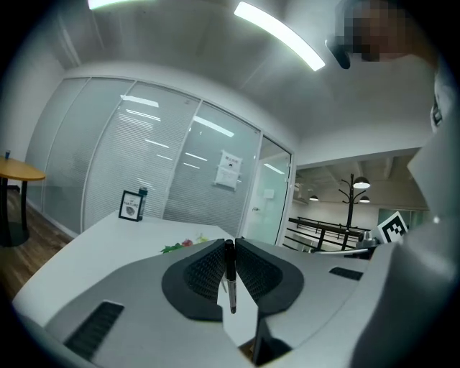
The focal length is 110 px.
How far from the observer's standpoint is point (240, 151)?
63.11 inches

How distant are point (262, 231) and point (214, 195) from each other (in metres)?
1.394

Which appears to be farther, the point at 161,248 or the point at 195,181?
the point at 195,181

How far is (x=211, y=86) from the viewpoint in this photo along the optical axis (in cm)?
144.8

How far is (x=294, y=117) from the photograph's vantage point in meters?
2.129

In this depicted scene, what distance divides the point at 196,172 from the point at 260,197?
5.194 feet

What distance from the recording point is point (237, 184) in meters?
1.565

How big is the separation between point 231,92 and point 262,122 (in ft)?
2.580

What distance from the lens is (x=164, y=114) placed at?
3.751 ft

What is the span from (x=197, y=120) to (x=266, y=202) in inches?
78.21

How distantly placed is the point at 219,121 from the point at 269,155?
114.1 centimetres

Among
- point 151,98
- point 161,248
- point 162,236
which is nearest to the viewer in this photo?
point 161,248

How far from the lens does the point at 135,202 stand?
2.086 feet

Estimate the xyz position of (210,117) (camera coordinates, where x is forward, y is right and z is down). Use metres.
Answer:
(1.421, -0.295, -0.988)

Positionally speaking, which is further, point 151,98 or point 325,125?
point 325,125

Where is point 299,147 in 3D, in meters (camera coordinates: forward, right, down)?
(2.229, 1.644, -0.899)

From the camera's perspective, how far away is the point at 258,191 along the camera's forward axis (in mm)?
2411

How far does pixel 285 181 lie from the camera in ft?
6.913

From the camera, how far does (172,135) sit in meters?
1.196

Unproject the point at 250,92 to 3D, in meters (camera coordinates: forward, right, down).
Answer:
(1.744, 0.396, -1.838)

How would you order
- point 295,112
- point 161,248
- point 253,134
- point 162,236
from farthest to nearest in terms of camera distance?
1. point 295,112
2. point 253,134
3. point 162,236
4. point 161,248

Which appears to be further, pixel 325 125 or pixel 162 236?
pixel 325 125

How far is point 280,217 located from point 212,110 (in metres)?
2.230
